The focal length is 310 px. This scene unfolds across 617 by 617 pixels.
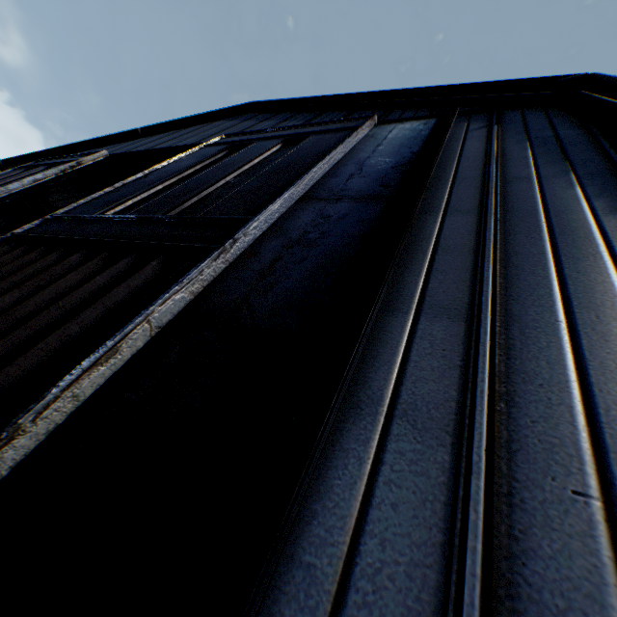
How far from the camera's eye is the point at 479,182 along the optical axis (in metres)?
3.86

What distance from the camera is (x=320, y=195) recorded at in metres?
4.48

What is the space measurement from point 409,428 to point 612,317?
5.02 feet

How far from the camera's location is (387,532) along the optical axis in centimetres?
132

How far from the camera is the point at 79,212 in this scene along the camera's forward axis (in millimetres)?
5621

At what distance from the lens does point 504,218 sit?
310 centimetres

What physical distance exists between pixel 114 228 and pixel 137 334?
2.92 meters

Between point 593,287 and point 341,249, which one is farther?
point 341,249

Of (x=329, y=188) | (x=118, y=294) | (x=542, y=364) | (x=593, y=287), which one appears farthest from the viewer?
(x=329, y=188)

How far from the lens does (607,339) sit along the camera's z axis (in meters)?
1.83

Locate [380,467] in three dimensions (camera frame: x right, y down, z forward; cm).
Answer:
(35, 78, 152)

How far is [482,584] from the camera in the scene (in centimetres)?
114

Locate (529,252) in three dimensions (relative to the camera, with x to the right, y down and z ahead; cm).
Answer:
(187, -48, 261)

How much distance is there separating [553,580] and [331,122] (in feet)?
28.7

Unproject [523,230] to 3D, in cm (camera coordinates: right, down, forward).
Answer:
(200, -72, 287)

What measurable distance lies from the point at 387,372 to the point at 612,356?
4.10 ft

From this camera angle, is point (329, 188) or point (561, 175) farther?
point (329, 188)

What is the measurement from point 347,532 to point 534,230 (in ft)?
9.68

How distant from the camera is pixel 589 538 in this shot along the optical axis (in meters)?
1.19

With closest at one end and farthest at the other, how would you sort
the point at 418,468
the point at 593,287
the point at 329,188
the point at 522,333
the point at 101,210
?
the point at 418,468 → the point at 522,333 → the point at 593,287 → the point at 329,188 → the point at 101,210

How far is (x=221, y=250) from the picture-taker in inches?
127

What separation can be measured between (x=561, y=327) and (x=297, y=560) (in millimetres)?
2015
